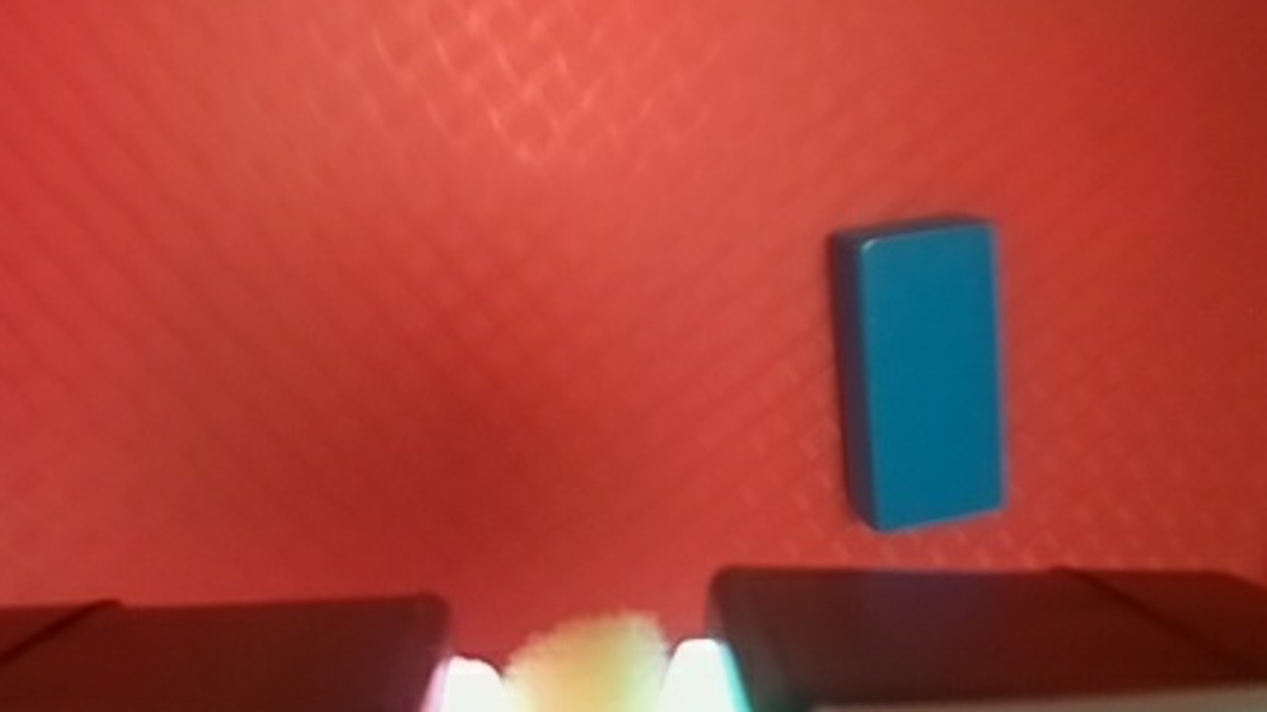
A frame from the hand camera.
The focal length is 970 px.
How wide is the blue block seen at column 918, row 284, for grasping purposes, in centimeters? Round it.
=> 3
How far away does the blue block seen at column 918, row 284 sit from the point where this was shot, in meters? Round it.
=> 0.19
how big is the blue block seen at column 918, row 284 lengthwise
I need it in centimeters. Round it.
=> 6
